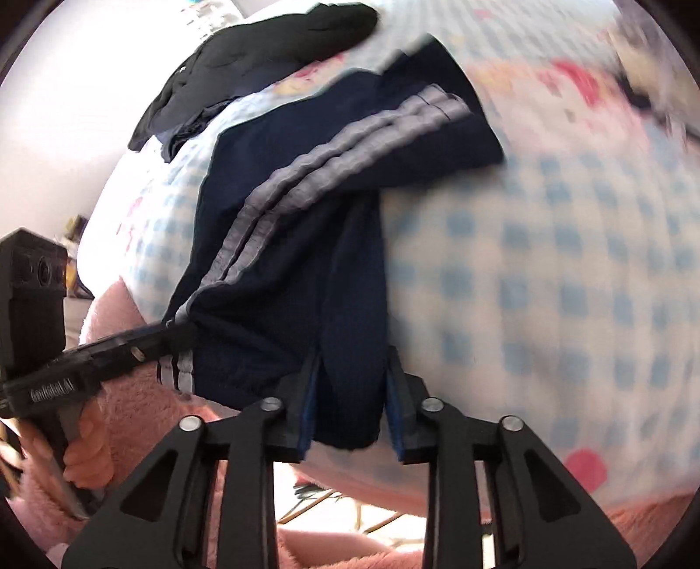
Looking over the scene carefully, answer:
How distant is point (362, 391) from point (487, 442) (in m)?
0.056

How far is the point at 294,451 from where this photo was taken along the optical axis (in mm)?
65

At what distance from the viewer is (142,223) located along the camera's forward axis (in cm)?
25.0

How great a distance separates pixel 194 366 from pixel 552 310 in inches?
7.36

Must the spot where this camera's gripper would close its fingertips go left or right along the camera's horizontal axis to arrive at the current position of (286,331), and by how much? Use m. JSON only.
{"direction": "left", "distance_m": 0.033}

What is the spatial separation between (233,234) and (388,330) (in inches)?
4.32

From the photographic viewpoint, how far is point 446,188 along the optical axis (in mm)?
124

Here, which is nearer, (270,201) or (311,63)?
(270,201)

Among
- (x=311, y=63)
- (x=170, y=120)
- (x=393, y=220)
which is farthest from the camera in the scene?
(x=170, y=120)

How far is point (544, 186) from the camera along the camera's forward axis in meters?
0.101

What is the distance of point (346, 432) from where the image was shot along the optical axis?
10.7 cm

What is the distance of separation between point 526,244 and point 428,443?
0.089m

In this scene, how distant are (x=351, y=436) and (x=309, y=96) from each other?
29.1 cm

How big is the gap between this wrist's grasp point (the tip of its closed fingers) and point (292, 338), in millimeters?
32

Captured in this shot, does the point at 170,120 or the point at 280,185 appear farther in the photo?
the point at 170,120

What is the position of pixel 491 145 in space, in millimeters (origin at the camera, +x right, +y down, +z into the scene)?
(78, -77, 117)

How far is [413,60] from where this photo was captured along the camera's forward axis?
5.67 inches

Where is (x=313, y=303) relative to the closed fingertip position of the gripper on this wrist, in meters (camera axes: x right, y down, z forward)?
(-0.018, -0.029, 0.005)

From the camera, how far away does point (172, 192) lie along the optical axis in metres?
0.253

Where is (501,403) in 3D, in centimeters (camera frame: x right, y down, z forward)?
(6.2, 4.7, 9.0)

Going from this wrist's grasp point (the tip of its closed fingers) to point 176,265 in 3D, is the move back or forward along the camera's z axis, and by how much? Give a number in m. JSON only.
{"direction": "forward", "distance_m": 0.079}

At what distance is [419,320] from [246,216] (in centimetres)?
11.5

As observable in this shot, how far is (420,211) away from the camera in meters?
0.126

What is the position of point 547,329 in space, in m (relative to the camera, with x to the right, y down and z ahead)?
(0.080, 0.017, 0.086)

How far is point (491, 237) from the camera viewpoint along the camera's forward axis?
0.107 metres

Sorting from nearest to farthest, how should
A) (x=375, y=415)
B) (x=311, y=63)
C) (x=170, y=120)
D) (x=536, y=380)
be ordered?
(x=536, y=380), (x=375, y=415), (x=311, y=63), (x=170, y=120)

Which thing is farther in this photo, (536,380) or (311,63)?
(311,63)
